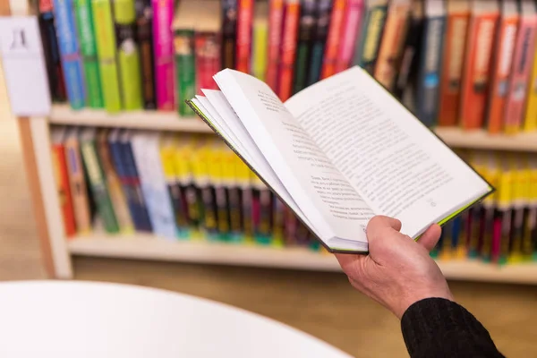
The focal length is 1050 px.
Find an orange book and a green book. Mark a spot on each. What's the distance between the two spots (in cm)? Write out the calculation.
Orange book: at (63, 180), depth: about 198.2 cm
Green book: at (98, 180), depth: about 198.8 cm
Difference across the image: about 6.5 cm
Depth difference = 198.8 - 198.2 = 0.6 cm
Straight-line distance = sqrt(difference across the image^2 + depth difference^2) = sqrt(6.5^2 + 0.6^2) = 6.5 cm
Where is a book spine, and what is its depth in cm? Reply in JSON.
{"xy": [501, 73], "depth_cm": 178.6}
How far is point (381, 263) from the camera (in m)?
1.371
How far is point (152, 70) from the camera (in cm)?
186.7
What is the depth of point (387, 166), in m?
1.455
